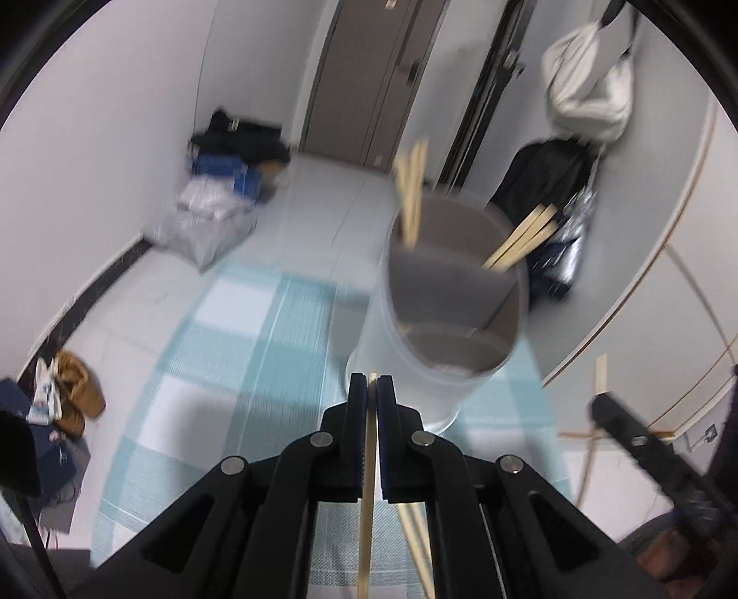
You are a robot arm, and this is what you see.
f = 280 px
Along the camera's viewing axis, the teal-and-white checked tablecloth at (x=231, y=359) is 25 cm out.
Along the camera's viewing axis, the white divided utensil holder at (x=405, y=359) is 17 cm out.
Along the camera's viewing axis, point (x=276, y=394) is 25 cm out.
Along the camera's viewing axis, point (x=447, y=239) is 22 cm out.
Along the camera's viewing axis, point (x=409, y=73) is 166 cm out.
